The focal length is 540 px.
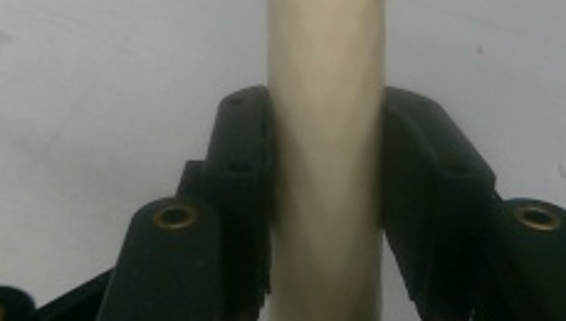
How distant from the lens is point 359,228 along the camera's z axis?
94 mm

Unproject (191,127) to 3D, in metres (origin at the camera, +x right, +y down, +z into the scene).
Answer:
(-0.033, -0.012, 0.195)

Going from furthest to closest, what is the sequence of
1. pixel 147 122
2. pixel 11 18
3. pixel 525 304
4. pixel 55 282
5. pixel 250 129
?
1. pixel 11 18
2. pixel 147 122
3. pixel 55 282
4. pixel 250 129
5. pixel 525 304

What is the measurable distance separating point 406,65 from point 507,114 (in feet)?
0.140

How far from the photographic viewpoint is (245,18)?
221mm

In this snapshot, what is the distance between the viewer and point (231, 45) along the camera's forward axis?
0.214m

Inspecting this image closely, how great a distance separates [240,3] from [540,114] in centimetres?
12.8

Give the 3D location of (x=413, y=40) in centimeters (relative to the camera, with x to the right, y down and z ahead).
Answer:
(5.4, -5.0, 22.0)

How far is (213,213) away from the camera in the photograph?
74 millimetres

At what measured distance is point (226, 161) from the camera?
81 millimetres

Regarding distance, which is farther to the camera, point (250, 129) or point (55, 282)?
point (55, 282)

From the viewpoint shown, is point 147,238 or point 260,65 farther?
point 260,65

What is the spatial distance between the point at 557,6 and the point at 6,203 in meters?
0.235

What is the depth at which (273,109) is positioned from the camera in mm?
98

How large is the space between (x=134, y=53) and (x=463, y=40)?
0.135 m

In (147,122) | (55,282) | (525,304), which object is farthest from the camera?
(147,122)

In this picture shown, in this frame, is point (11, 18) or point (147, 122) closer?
point (147, 122)

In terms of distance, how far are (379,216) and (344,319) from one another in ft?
0.062

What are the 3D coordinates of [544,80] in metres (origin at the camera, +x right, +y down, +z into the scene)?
(0.105, -0.032, 0.213)

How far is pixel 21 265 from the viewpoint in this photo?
16.7 centimetres

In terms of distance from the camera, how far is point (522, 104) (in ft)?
0.676

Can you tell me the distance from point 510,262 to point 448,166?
0.053 feet

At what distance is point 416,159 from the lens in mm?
83
